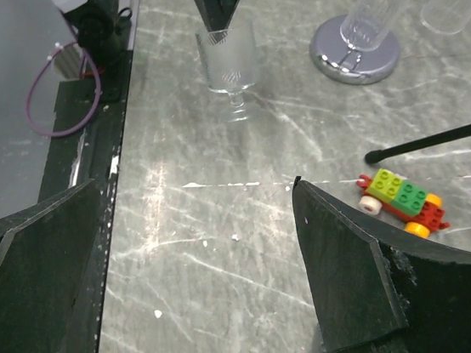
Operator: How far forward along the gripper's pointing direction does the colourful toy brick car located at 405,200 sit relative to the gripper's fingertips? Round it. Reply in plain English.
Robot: The approach depth from the fingertips to the colourful toy brick car located at 405,200 is about 5 inches.
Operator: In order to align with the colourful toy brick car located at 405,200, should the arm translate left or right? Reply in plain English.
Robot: Aligning the TCP with the colourful toy brick car located at 405,200 requires a shift to the right.
